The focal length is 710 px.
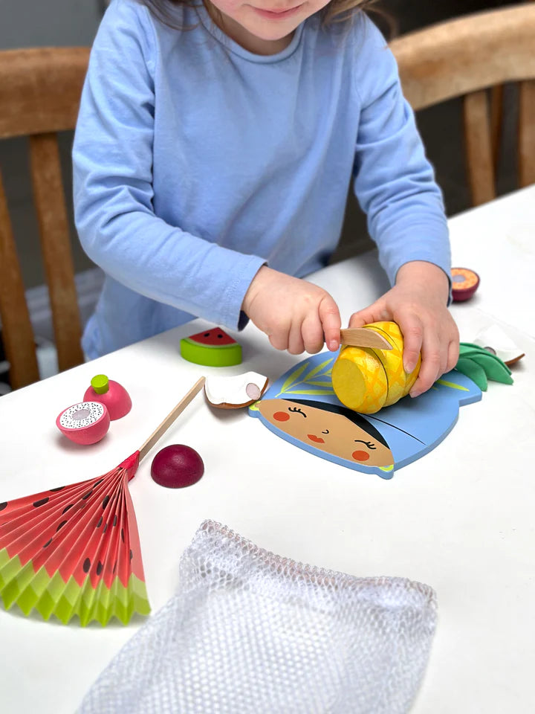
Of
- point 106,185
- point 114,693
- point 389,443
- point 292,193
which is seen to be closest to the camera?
point 114,693

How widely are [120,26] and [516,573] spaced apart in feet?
1.88

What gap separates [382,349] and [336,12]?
15.4 inches

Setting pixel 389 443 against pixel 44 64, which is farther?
pixel 44 64

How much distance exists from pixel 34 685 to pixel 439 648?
8.5 inches

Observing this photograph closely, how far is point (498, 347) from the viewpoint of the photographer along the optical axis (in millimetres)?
617

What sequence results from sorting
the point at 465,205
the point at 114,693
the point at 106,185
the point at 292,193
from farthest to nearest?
the point at 465,205, the point at 292,193, the point at 106,185, the point at 114,693

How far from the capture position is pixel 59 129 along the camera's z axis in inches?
31.4

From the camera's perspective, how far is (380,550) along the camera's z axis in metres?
0.45

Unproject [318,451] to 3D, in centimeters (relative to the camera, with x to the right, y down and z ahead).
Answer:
(4, 7, 52)

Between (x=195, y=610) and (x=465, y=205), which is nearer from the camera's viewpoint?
(x=195, y=610)

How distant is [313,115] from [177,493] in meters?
0.47

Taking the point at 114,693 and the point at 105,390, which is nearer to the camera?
the point at 114,693

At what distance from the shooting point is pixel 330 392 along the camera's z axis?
1.90 feet

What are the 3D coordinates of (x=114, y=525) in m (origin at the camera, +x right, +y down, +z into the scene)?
(-0.09, 0.10, 0.44)

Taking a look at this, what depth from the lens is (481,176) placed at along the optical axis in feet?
3.51

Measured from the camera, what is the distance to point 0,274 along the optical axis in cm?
84

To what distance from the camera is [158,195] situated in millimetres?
748

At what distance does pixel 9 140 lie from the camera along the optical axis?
6.40 feet

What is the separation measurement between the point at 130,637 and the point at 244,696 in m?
0.07

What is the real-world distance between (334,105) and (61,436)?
0.47 m

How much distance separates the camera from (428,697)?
1.21 feet

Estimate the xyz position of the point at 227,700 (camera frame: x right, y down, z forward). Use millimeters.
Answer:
(-20, 170, 352)
